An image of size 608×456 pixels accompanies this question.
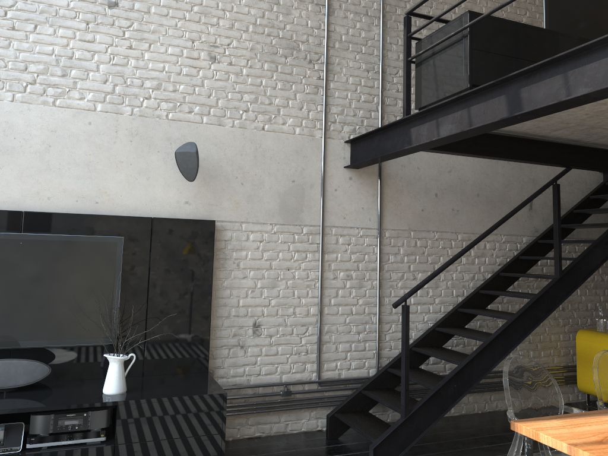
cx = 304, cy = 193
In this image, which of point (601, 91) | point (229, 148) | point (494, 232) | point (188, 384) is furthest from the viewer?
point (494, 232)

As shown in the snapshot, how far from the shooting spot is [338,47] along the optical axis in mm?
4832

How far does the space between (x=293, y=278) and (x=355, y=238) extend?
26.8 inches

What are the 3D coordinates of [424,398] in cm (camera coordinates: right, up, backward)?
(87, -148, -380)

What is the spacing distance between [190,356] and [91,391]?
30.8 inches

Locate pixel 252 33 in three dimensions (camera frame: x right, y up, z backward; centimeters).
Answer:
(-44, 138, -453)

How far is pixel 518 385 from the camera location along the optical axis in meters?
2.88

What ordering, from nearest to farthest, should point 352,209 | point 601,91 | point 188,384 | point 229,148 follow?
point 601,91 → point 188,384 → point 229,148 → point 352,209

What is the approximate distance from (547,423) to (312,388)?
7.63ft

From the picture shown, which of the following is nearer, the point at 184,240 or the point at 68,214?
the point at 68,214

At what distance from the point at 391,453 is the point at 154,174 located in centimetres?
268

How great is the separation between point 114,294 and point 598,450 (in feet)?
10.0

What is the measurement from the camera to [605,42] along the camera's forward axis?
7.87ft

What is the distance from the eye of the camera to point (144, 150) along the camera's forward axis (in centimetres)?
410

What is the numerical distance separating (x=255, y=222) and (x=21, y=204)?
173 centimetres

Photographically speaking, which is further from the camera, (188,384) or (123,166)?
(123,166)

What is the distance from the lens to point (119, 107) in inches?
160

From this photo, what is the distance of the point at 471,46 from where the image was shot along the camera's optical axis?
133 inches

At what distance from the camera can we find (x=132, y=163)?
13.3 ft

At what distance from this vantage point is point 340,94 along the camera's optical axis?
4.79 meters

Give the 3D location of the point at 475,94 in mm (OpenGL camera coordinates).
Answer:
(1053, 609, -3229)

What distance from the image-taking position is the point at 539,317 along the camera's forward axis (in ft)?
14.0

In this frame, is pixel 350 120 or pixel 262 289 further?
pixel 350 120
